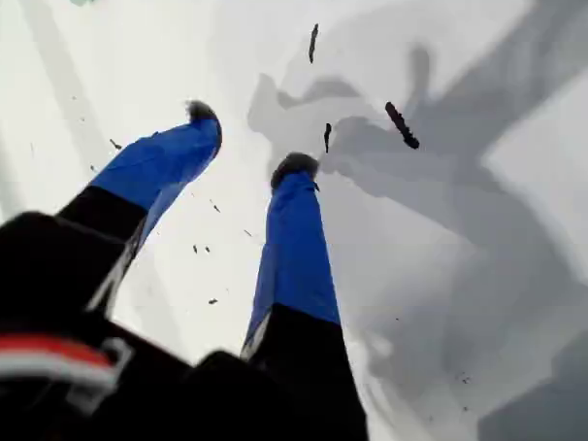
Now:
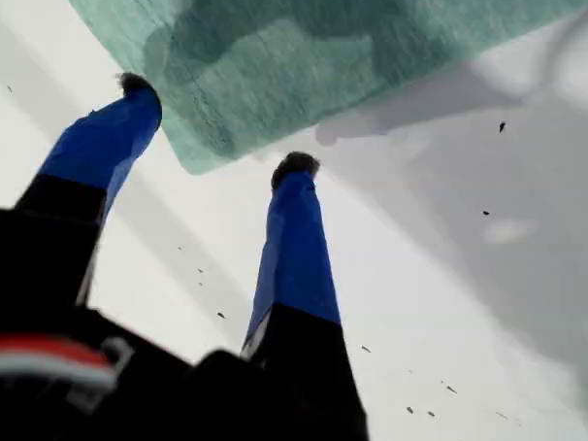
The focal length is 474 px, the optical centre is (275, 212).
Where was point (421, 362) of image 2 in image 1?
[211, 222]
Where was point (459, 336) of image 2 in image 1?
[232, 178]
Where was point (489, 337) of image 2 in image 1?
[250, 173]
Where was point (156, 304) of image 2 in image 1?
[61, 194]
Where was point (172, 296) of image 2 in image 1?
[69, 181]
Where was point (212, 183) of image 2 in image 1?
[90, 32]
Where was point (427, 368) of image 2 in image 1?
[215, 229]
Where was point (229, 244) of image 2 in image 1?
[99, 103]
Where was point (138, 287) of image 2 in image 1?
[51, 174]
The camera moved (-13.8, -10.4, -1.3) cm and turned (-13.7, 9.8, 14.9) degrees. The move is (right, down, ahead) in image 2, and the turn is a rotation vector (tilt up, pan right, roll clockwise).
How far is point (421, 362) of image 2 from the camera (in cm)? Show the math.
In image 1: (211, 222)
Lens distortion: small
Corrected for the turn = (211, 222) rotated by (13.7, -9.8, -14.9) degrees = (114, 135)
Shift in x = 114 - 421 = -307 px
Pixels from centre = 114 - 275 = -161 px
Depth = (focal length × move right - pixels from centre × move ahead) / shift = (474 × (-13.8) - (-161) × (-1.3)) / (-307) = (-6541.2 - 209.3) / (-307) = -6750.5 / (-307) = 22.0 cm
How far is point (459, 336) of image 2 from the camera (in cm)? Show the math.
In image 1: (232, 178)
Lens distortion: small
Corrected for the turn = (232, 178) rotated by (13.7, -9.8, -14.9) degrees = (121, 82)
Shift in x = 121 - 459 = -338 px
Pixels from centre = 121 - 275 = -154 px
Depth = (focal length × move right - pixels from centre × move ahead) / shift = (474 × (-13.8) - (-154) × (-1.3)) / (-338) = (-6541.2 - 200.2) / (-338) = -6741.4 / (-338) = 19.9 cm
